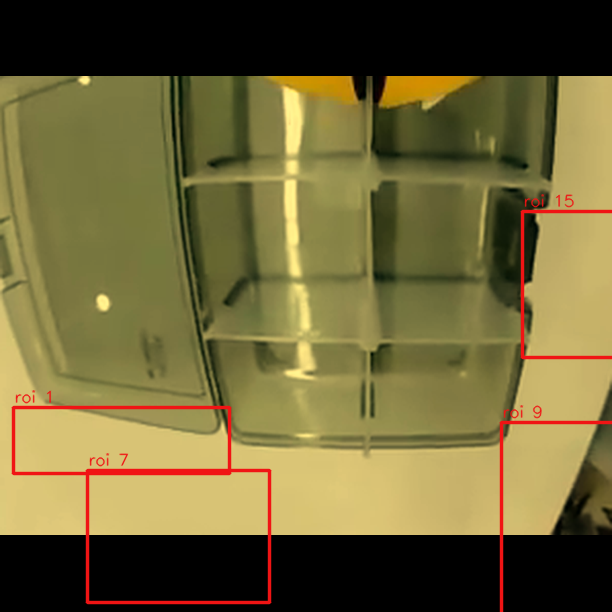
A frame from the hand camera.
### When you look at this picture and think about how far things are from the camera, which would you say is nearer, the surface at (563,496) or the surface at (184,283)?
The surface at (184,283).

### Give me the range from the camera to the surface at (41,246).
6.8 inches.

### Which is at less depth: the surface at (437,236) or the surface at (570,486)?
The surface at (437,236).

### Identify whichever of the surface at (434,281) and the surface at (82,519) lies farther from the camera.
The surface at (82,519).

